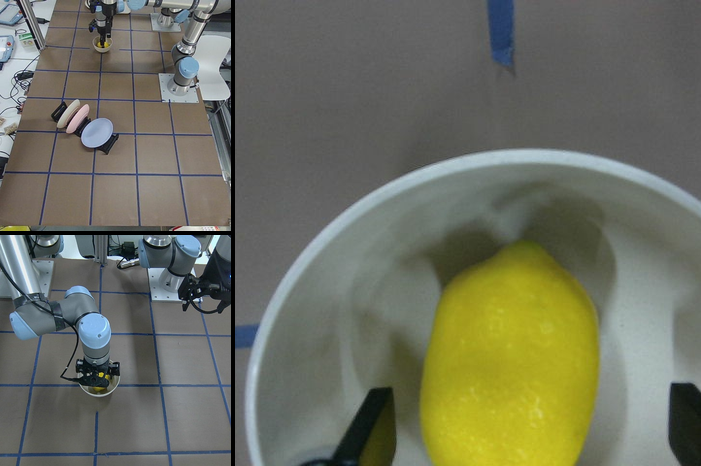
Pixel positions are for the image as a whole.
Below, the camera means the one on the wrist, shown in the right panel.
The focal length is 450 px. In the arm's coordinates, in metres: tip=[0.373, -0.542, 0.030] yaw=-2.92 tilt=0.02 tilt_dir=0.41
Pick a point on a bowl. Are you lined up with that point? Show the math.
Bowl: pixel (310, 291)
Spot straight below the gripper: (528, 395)
Error right in the image ≈ -0.061 m
Error up in the image ≈ 0.047 m
Image right, in the arm's axes = (cos(yaw), sin(yaw)) = (cos(-2.92), sin(-2.92)) = (-0.976, -0.220)
Image up, in the arm's axes = (-sin(yaw), cos(yaw)) = (0.220, -0.976)
Move = error right × image right + error up × image up = -0.061 × (-0.976, -0.220) + 0.047 × (0.220, -0.976) = (0.070, -0.032) m
New position = tip + move = (0.373, -0.542) + (0.070, -0.032) = (0.443, -0.574) m
Distance to move = √(0.070² + (-0.032)²) = 0.077 m
Lined up (within 0.02 m)? 0.077 ≥ 0.02, so no
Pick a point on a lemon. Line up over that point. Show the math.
Lemon: pixel (513, 364)
Spot straight below the gripper: (528, 395)
Error right in the image ≈ -0.005 m
Error up in the image ≈ 0.023 m
Image right, in the arm's axes = (cos(yaw), sin(yaw)) = (cos(-2.92), sin(-2.92)) = (-0.976, -0.220)
Image up, in the arm's axes = (-sin(yaw), cos(yaw)) = (0.220, -0.976)
Move = error right × image right + error up × image up = -0.005 × (-0.976, -0.220) + 0.023 × (0.220, -0.976) = (0.010, -0.021) m
New position = tip + move = (0.373, -0.542) + (0.010, -0.021) = (0.383, -0.563) m
Distance to move = √(0.010² + (-0.021)²) = 0.023 m
Lined up already (within 0.02 m)? 0.023 ≥ 0.02, so no
